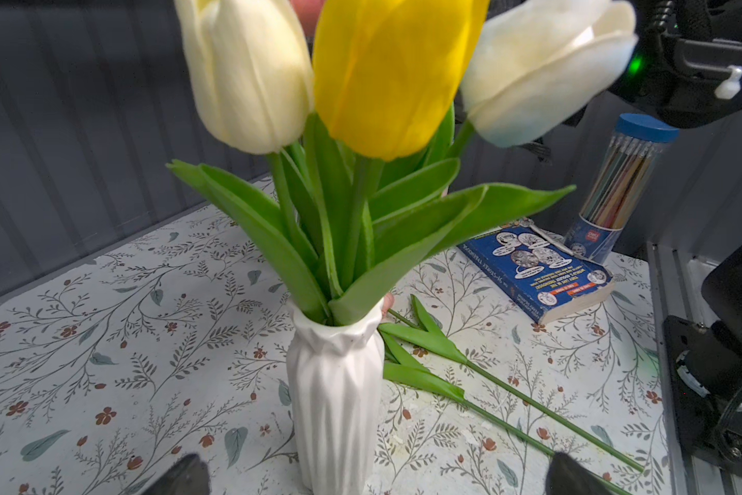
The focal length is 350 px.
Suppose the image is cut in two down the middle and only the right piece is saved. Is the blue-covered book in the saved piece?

yes

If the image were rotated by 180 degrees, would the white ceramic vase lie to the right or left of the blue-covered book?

right

